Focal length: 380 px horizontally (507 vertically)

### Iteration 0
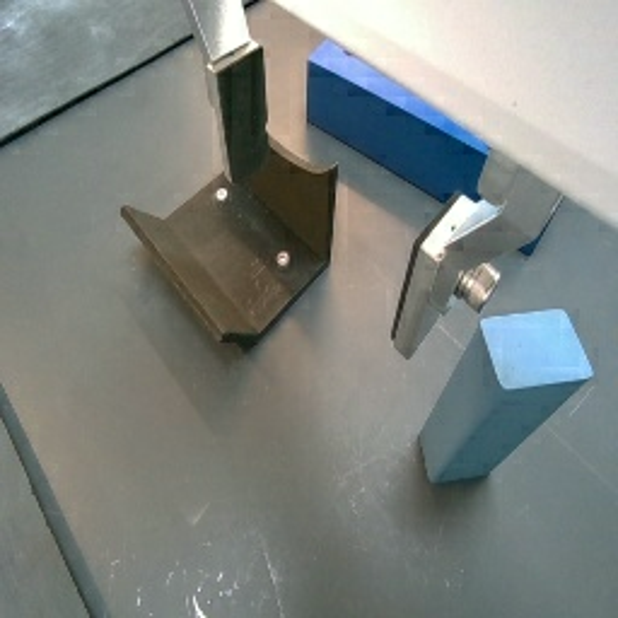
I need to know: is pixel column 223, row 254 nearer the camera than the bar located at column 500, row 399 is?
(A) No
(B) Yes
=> A

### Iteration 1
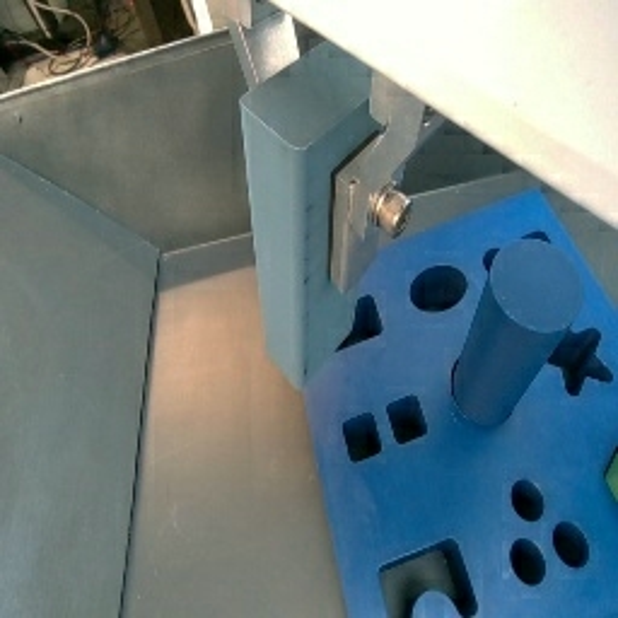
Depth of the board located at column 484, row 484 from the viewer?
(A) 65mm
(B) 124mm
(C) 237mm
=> C
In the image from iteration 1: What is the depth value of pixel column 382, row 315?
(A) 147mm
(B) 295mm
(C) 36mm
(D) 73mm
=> B
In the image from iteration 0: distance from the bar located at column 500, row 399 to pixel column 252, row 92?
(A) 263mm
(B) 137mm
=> B
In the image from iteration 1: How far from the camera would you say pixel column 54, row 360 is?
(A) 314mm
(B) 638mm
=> A
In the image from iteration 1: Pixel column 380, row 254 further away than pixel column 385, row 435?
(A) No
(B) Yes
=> B
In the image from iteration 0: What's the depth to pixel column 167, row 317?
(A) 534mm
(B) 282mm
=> B
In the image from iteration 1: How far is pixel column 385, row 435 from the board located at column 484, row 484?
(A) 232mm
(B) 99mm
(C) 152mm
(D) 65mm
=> D
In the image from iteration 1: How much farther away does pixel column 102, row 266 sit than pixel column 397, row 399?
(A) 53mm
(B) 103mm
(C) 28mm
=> B
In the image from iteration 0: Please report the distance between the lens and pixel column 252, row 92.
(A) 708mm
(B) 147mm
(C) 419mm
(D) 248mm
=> B
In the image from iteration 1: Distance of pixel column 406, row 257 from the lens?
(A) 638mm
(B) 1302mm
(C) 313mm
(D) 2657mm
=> C
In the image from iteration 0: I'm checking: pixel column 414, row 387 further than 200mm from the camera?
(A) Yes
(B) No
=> A
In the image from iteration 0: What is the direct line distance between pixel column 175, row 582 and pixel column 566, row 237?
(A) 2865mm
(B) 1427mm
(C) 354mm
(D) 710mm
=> C
